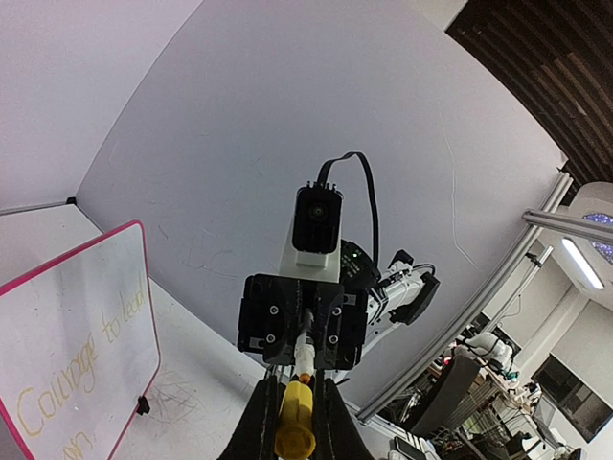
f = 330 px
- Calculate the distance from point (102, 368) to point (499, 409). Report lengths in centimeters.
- Approx. 308cm
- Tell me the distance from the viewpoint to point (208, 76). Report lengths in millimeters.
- Approx. 743mm
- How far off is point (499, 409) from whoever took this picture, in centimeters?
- Approx. 217cm
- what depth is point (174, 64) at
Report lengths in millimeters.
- Approx. 747mm
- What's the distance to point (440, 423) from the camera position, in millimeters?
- Approx. 1244mm
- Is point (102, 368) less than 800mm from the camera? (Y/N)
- Y
